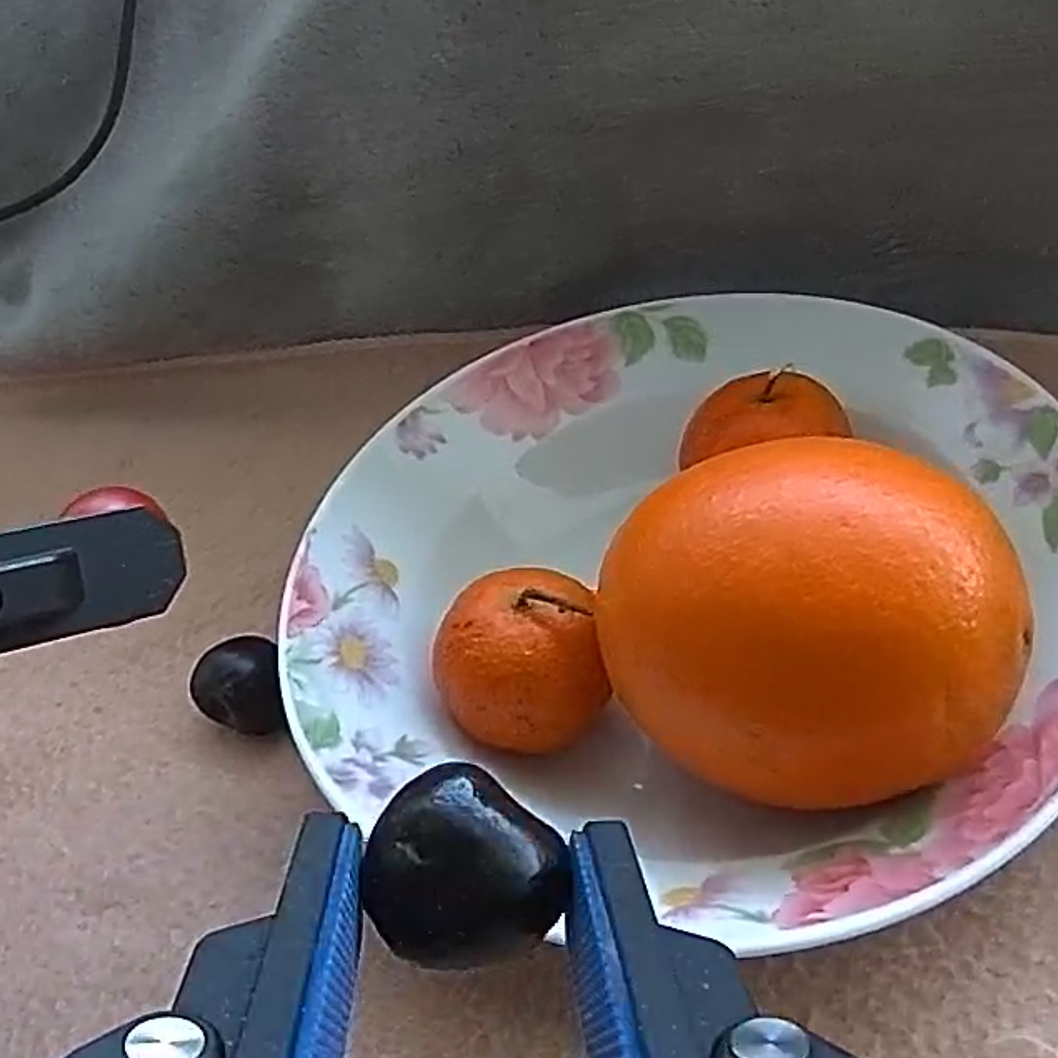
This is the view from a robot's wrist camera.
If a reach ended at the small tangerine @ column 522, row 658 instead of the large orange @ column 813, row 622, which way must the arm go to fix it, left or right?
right
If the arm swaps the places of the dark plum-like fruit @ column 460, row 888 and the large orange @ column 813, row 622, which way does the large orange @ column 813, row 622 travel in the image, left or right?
left
